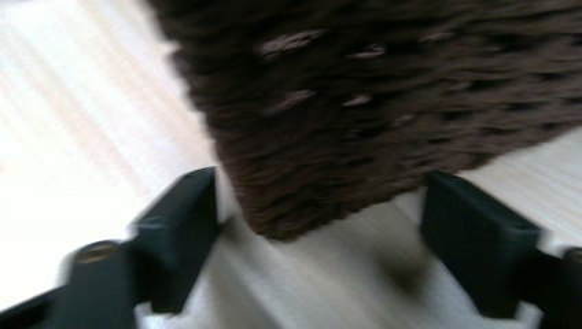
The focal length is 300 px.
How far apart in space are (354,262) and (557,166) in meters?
0.09

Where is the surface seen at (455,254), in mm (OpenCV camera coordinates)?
(41, 22, 73)

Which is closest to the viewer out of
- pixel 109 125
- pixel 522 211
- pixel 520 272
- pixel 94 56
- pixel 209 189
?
pixel 520 272

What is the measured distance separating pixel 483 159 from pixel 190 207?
3.62 inches

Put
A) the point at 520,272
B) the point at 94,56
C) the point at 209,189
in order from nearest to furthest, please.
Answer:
the point at 520,272, the point at 209,189, the point at 94,56

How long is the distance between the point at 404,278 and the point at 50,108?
157mm

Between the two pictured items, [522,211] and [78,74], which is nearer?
[522,211]

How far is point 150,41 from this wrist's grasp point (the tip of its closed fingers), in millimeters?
112

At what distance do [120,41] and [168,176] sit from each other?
0.09m

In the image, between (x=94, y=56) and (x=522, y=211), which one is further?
(x=94, y=56)

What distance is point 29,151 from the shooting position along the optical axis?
0.12m

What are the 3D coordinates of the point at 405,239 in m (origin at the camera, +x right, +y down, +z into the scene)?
(0.039, 0.025, 0.100)

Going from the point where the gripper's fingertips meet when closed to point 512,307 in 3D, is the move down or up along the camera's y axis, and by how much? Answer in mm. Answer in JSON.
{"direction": "down", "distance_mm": 23}

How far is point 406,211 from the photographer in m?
0.10

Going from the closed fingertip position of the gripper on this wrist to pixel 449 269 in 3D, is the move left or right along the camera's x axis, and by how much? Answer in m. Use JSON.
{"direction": "right", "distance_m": 0.032}

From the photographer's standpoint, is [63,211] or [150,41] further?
[150,41]

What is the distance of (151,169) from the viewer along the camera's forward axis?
11.3 cm

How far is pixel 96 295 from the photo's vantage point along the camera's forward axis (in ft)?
0.15

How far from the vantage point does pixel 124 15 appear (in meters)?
0.16

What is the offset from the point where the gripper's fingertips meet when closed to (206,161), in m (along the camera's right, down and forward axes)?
(-0.041, -0.008, 0.002)

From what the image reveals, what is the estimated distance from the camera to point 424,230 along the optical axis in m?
0.09

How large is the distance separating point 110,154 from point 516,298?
0.13 metres

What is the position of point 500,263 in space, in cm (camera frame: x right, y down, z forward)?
(4.3, 2.0, 6.1)

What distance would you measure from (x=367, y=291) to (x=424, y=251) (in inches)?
0.92

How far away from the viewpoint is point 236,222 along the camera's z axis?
0.336ft

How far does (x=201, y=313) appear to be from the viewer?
0.292 feet

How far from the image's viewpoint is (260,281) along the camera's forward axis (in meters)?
0.09
